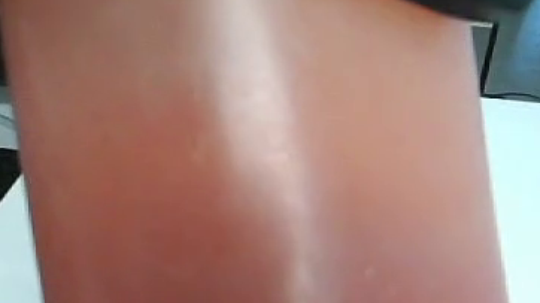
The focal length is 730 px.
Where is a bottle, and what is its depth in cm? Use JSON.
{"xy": [251, 126], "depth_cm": 7.9}
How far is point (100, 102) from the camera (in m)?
0.082
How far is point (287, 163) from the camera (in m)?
0.079
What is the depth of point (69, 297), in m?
0.086
